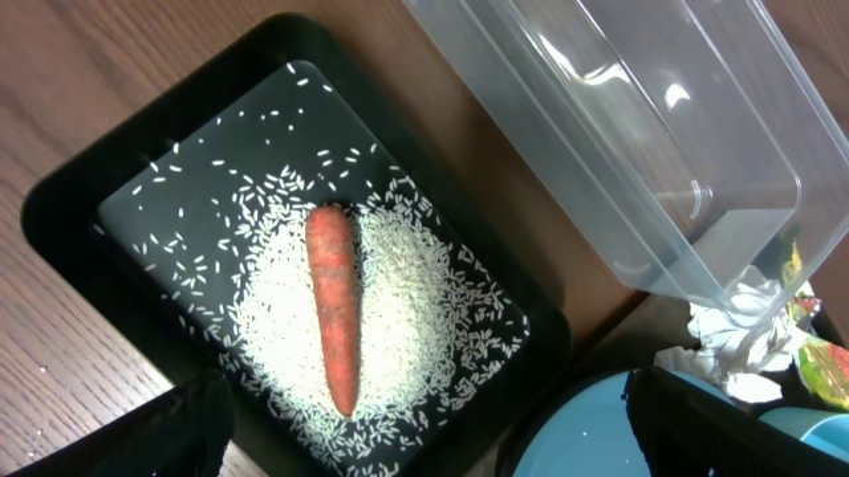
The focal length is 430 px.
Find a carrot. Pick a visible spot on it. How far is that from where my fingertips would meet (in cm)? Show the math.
Where the fingertips would meet: pixel (423, 391), depth ≈ 9.5 cm
Carrot: pixel (328, 231), depth ≈ 25.3 cm
Ahead = object depth − fingertip depth = 25.3 − 9.5 = 15.8 cm
Right of the fingertips ≈ -5.7 cm
Down from the fingertips ≈ -3.8 cm
Distance = √(ahead² + right² + down²) = √(15.8² + (-5.7)² + (-3.8)²) = 17.2 cm
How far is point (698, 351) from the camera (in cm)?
33.7
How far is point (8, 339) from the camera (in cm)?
24.0
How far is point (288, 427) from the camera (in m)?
0.271
